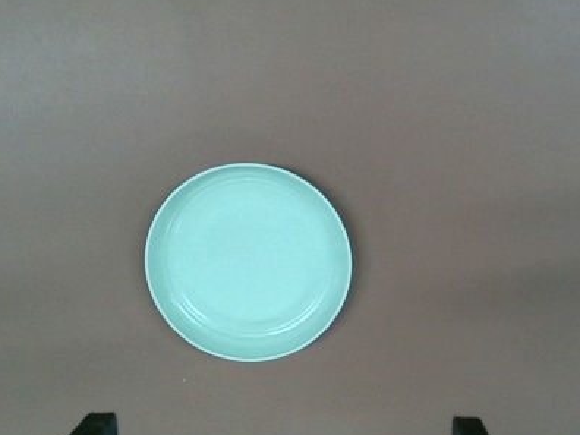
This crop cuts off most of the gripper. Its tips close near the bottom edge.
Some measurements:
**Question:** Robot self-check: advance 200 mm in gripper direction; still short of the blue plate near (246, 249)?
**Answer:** Yes

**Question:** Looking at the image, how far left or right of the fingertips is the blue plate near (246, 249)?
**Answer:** 6.5 cm left.

